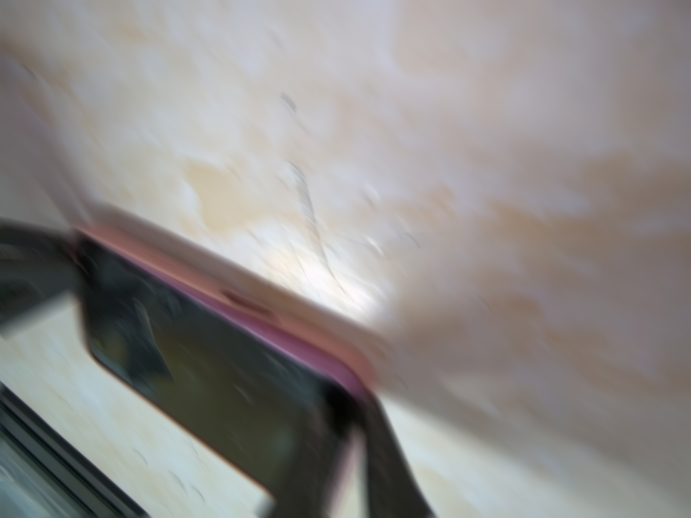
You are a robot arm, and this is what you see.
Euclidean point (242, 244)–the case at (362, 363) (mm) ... 62
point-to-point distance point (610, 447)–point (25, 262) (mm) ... 213
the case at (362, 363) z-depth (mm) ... 104
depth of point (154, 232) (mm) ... 128
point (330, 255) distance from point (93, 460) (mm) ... 242
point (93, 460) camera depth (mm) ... 208
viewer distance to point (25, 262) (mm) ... 117
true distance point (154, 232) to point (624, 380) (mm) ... 172
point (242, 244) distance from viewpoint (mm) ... 113
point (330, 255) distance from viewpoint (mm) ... 101
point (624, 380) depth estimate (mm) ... 80
